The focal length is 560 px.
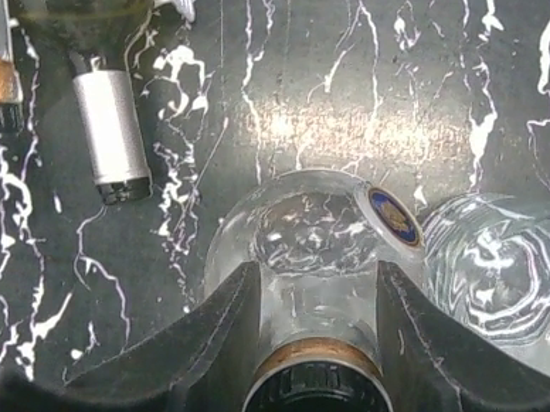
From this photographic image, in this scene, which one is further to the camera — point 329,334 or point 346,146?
point 346,146

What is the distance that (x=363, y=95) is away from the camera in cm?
34.0

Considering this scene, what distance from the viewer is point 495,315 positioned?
0.215 m

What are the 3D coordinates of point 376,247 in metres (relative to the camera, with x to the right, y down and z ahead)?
(0.034, 0.014, 0.182)

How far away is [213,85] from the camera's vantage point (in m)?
0.345

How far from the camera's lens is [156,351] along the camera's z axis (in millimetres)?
89

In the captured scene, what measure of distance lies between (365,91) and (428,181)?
0.069 m

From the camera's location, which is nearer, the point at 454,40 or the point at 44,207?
the point at 454,40

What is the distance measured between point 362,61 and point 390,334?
9.96 inches

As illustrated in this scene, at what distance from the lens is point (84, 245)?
0.357 meters

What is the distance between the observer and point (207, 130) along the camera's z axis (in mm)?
347

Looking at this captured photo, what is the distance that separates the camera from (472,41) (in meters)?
0.333

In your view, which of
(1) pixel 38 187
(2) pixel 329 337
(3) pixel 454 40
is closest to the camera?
(2) pixel 329 337

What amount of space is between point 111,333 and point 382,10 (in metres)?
0.263

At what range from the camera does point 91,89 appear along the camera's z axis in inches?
11.65

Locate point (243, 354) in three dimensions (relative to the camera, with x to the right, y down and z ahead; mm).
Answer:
(-6, 29, 110)

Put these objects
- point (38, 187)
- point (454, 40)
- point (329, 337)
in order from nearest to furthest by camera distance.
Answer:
1. point (329, 337)
2. point (454, 40)
3. point (38, 187)

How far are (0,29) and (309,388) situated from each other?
170mm

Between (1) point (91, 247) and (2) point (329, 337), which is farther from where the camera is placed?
(1) point (91, 247)

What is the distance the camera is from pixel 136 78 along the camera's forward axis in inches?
13.70

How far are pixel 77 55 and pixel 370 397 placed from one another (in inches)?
10.09

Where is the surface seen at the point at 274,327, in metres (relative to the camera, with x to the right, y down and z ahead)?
(0.000, 0.031, 0.141)

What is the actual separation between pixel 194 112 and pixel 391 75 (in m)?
0.123
